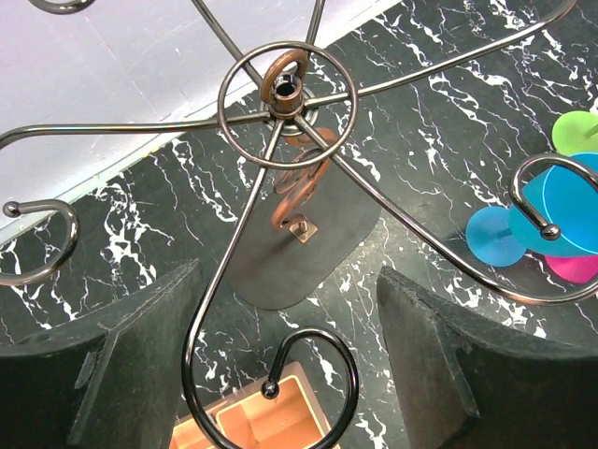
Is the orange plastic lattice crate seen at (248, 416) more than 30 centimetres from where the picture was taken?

yes

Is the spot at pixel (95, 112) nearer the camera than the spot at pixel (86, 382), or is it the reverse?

the spot at pixel (86, 382)

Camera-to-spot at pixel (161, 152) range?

49.2 centimetres

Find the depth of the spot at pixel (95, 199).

48.3 centimetres

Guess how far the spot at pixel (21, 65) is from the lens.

33.5 centimetres

